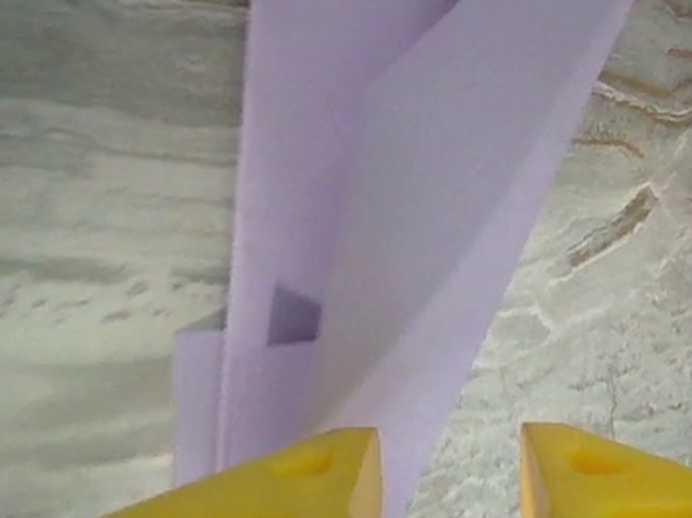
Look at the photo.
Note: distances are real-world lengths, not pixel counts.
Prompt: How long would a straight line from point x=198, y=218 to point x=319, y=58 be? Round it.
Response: 3 cm.

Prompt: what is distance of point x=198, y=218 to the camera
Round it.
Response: 11 cm.

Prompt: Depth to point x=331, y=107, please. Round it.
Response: 11 cm.

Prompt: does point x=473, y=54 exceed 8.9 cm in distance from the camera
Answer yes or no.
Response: Yes.

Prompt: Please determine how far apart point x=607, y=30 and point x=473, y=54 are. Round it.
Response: 3 cm.

